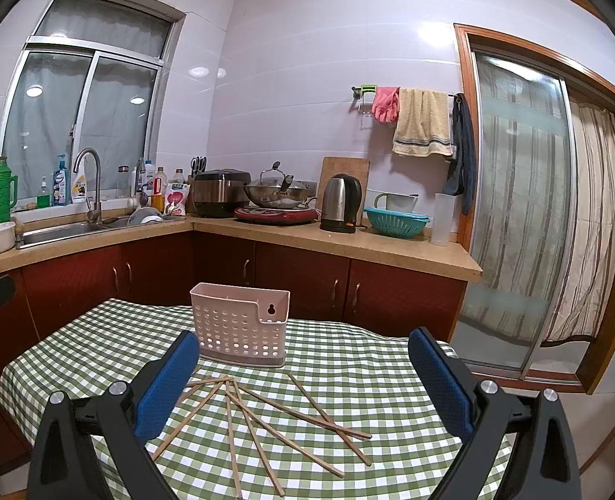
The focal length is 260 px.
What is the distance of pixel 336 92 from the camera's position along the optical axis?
125.4cm

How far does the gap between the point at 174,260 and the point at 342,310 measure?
730mm

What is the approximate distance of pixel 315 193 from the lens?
54.99 inches

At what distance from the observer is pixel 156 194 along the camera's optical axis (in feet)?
4.036

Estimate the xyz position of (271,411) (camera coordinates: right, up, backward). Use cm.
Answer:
(-5.8, -25.9, -35.4)

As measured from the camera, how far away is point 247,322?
1.451ft

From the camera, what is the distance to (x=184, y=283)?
42.33 inches

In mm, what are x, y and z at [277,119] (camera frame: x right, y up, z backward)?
(-180, 806, -1435)

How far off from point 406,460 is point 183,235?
110.3cm

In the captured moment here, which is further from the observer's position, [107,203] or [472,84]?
[107,203]

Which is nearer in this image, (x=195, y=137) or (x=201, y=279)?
(x=201, y=279)

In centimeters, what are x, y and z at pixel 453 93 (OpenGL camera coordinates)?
(72.9, 78.6, -95.4)

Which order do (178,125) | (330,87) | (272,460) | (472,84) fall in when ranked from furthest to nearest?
(178,125) → (330,87) → (472,84) → (272,460)

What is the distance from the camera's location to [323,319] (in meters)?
0.870

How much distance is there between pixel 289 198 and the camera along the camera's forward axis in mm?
1117

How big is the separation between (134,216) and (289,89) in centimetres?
114.0

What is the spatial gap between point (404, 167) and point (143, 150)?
1621 millimetres

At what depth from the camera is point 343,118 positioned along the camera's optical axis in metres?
1.268

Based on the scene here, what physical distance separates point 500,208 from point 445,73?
2.695 ft

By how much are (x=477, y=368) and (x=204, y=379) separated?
167.1 centimetres

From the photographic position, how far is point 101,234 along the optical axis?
2.203 ft

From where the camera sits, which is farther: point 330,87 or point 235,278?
point 330,87

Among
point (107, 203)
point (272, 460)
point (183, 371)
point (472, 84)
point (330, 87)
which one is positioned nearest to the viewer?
point (183, 371)
